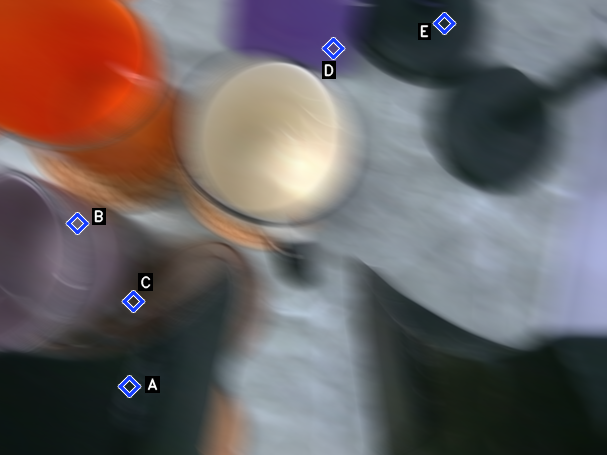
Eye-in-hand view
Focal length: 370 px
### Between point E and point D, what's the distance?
Close to 107 mm.

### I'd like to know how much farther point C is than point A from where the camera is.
Approximately 190 mm.

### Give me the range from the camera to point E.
306 mm, roughly.

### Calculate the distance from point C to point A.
212 mm

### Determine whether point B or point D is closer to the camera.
Point B sits closer.

